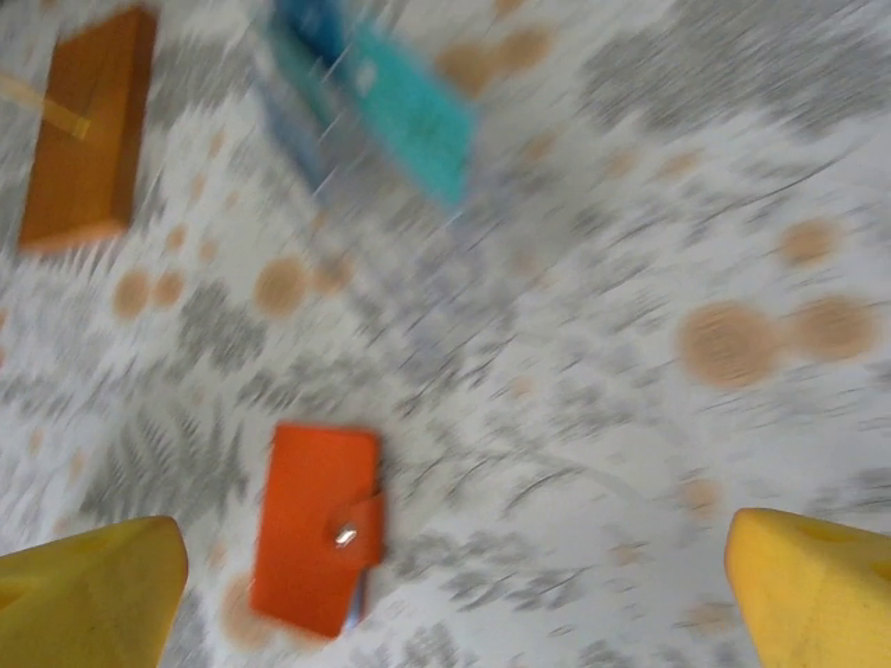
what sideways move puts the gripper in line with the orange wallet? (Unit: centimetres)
6.7 cm to the left
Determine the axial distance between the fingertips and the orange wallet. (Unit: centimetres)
13.9 cm
